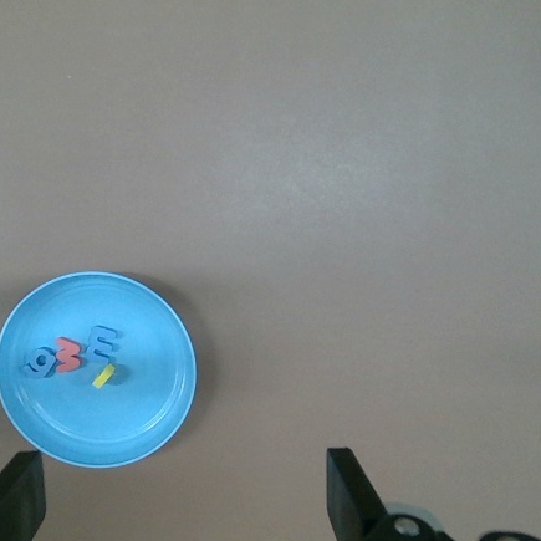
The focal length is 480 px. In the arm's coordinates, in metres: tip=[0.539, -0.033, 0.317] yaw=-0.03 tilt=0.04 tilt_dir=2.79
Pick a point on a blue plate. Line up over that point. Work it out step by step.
Blue plate: at (83, 325)
Where the gripper would land: (215, 306)
Offset right in the picture ≈ -0.133 m
Offset up in the picture ≈ -0.017 m
Picture right, in the arm's axes = (cos(yaw), sin(yaw)) = (cos(-0.03), sin(-0.03)) = (1.000, -0.030)
Picture up, in the arm's axes = (-sin(yaw), cos(yaw)) = (0.030, 1.000)
Move = offset right · picture right + offset up · picture up = -0.133 · (1.000, -0.030) + (-0.017) · (0.030, 1.000) = (-0.134, -0.013) m
New position = tip + move = (0.539, -0.033) + (-0.134, -0.013) = (0.405, -0.046) m
Length of the move = √((-0.134)² + (-0.013)²) = 0.135 m
Lined up before the move (within 0.02 m)? 0.135 ≥ 0.02, so no
